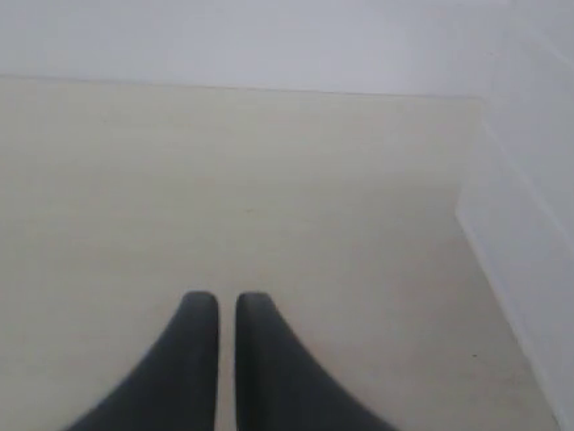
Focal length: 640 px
Input: Looking at this photo, what's the depth of the spot at pixel column 551, row 234? (Unit: cm) No need to be exact. Tell me briefly.
Output: Its depth is about 27 centimetres.
Input: The spot at pixel column 350, row 126 nearer to the lens than the spot at pixel column 269, row 246? Return a boolean.
Output: false
Input: Tell me the distance from the camera to the spot at pixel column 495, row 406. (Unit: cm) No need to be exact. Tell me briefly.
Output: It's 27 centimetres away.
Input: Which is nearer in depth, the spot at pixel column 418, row 87 or the spot at pixel column 264, row 346? Tell me briefly.
Output: The spot at pixel column 264, row 346 is in front.
Input: What's the depth of the spot at pixel column 177, row 200 in this frame? (Unit: cm) No need to be exact. Tell me briefly.
Output: Close to 37 centimetres.
Input: How far do you reckon the spot at pixel column 551, row 234 is from the spot at pixel column 269, row 246? (Unit: cm) No need to be exact. Tell me briefly.
Output: They're about 13 centimetres apart.
